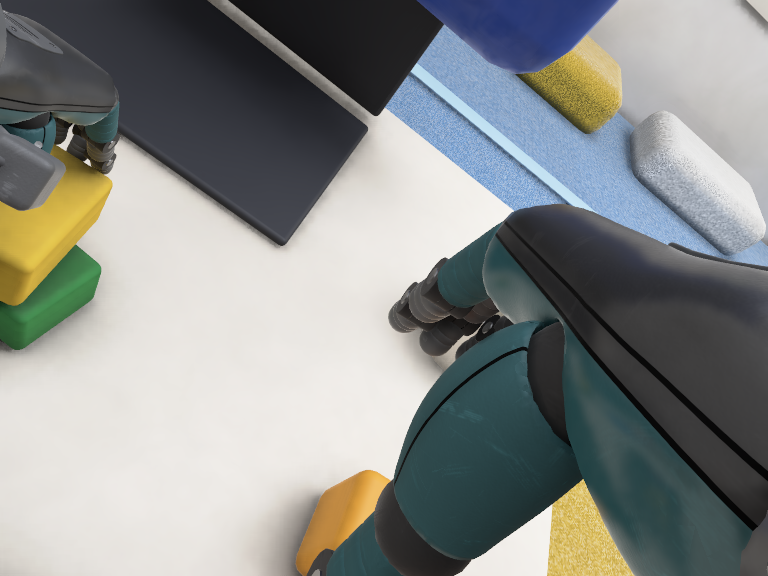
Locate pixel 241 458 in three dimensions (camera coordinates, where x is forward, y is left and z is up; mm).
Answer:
(421, 114, -136)

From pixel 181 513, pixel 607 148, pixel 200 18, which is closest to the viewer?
pixel 181 513

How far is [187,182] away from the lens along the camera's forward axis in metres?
0.534

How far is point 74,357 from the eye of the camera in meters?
0.393

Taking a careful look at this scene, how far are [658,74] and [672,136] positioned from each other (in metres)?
0.376

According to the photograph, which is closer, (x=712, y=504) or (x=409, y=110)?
(x=712, y=504)

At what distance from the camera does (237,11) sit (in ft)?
2.411

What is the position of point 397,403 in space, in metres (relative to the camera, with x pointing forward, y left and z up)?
(0.533, -0.014, -0.117)

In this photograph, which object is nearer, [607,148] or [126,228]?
[126,228]

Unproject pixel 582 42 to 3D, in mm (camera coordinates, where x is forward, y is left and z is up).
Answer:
(1727, -649, 802)

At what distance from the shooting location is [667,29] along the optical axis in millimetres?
1880

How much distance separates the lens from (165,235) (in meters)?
0.489

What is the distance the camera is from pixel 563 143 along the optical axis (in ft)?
5.301

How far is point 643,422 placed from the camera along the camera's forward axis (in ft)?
0.205

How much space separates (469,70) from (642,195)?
0.730 m

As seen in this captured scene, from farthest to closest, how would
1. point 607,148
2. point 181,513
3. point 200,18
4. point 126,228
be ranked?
1. point 607,148
2. point 200,18
3. point 126,228
4. point 181,513

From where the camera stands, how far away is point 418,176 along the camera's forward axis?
766 millimetres

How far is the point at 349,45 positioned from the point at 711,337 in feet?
2.368

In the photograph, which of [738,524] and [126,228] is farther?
[126,228]

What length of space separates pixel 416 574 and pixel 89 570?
0.324m

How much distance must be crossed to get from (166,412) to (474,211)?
0.539 metres

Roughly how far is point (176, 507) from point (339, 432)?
15.1 cm

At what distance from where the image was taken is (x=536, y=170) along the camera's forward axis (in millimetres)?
1390
